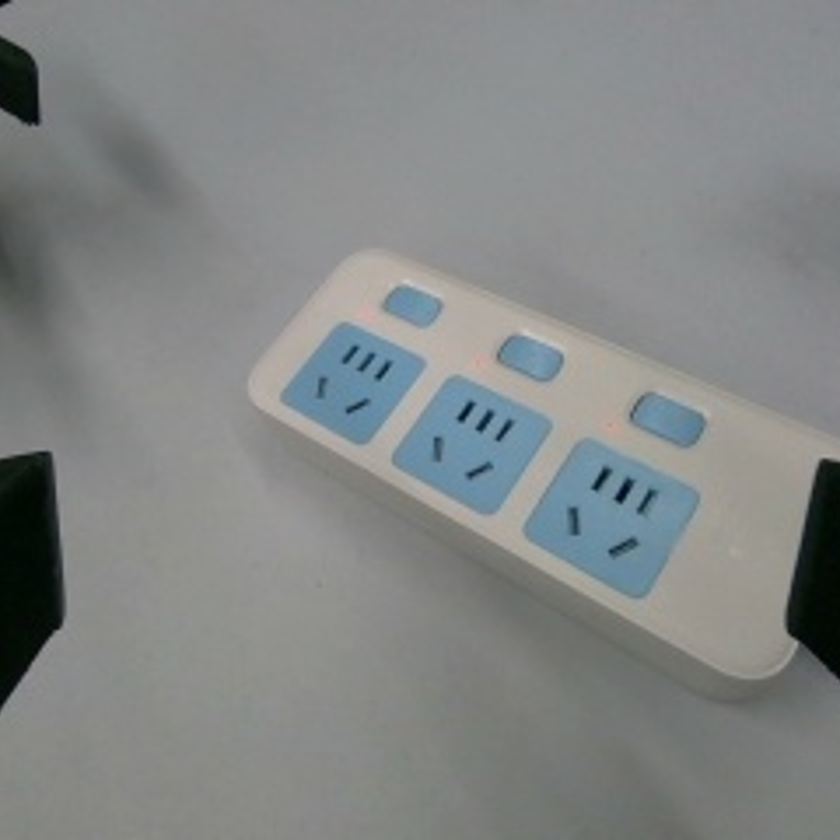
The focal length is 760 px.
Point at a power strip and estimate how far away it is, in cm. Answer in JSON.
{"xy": [610, 481], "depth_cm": 20.1}
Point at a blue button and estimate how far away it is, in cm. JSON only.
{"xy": [673, 421], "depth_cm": 20.6}
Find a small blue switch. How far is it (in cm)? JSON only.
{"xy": [411, 302], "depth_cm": 24.4}
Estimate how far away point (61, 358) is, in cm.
30.4
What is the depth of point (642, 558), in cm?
19.0
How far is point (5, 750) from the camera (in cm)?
23.0
